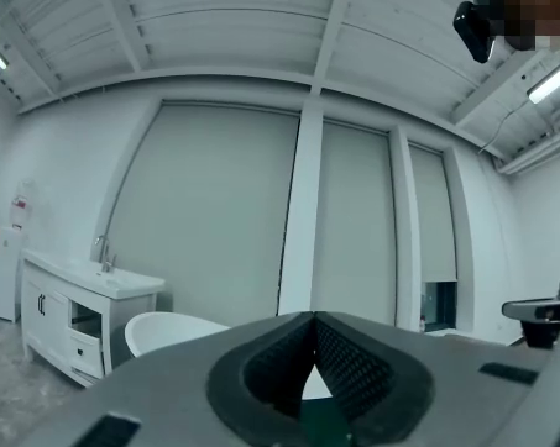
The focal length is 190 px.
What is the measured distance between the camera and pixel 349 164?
1599 mm

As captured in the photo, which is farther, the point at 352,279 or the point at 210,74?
the point at 210,74

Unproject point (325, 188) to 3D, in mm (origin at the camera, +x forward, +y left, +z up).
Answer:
(1535, -385, 302)

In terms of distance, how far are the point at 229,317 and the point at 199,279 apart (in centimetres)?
34.9

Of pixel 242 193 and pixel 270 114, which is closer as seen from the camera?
pixel 242 193

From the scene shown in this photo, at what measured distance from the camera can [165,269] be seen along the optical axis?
1.334m

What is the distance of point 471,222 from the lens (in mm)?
1319

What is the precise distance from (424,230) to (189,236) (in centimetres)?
207.5

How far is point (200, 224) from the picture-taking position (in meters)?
1.423

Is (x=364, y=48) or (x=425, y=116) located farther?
(x=425, y=116)

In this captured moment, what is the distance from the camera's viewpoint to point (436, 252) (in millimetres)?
1425

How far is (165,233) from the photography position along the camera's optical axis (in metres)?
1.395

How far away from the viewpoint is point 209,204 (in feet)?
4.797

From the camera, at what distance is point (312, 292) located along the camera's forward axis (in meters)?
1.343

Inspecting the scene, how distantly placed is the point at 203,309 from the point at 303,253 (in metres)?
0.835

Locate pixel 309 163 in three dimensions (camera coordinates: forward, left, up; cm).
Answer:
(144.3, -23.1, 48.4)

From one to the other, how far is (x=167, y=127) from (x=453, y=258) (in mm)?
3173

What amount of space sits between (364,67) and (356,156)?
876mm

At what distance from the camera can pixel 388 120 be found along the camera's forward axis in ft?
5.073

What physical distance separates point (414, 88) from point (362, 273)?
6.297 feet

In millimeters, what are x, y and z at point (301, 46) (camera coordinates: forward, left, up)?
(1254, -126, 1559)
